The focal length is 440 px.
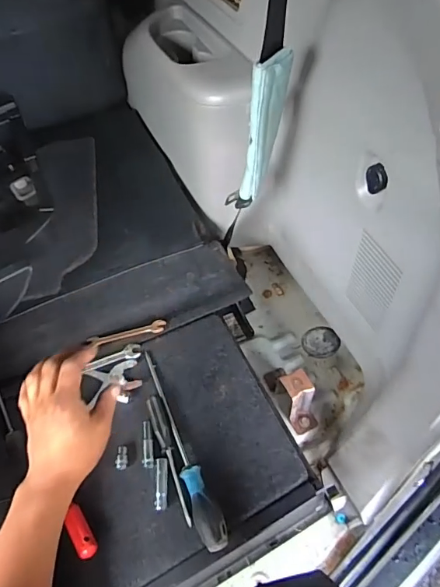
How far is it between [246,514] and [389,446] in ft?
0.763

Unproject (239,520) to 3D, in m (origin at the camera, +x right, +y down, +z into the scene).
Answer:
(0.026, 0.298, 0.579)

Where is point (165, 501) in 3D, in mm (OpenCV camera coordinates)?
(-72, 279, 589)

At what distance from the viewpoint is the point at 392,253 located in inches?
22.12

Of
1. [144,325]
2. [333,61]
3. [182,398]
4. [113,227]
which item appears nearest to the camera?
[333,61]

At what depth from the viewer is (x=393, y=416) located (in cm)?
64.1

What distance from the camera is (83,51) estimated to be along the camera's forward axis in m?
0.945

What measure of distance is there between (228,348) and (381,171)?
35.7cm

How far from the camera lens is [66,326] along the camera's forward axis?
0.759 m

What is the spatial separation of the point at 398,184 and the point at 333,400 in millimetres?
421

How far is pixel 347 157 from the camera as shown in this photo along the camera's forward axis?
1.884ft

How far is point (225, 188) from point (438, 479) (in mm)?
572

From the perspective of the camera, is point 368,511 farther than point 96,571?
Yes

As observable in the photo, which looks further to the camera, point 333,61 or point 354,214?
point 354,214

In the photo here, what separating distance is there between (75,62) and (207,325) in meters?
0.654

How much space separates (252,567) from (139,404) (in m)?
0.296

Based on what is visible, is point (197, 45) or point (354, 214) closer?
point (354, 214)

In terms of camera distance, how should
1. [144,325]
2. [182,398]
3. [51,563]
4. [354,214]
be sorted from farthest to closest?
[144,325] → [182,398] → [354,214] → [51,563]

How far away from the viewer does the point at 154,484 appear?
60.4 centimetres

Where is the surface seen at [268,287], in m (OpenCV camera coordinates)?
(0.103, -0.012, 0.931)

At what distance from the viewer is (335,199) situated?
647mm

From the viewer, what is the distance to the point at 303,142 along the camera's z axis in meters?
0.669

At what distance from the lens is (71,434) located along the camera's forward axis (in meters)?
0.459
